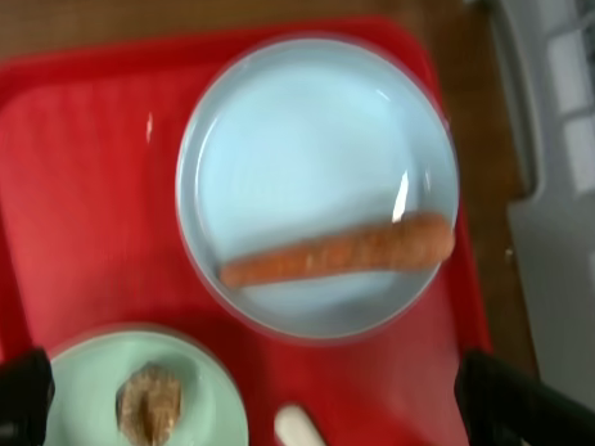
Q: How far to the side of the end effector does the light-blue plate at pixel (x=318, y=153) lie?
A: Right by 4.0 centimeters.
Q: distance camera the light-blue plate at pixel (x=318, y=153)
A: 27.5 centimeters.
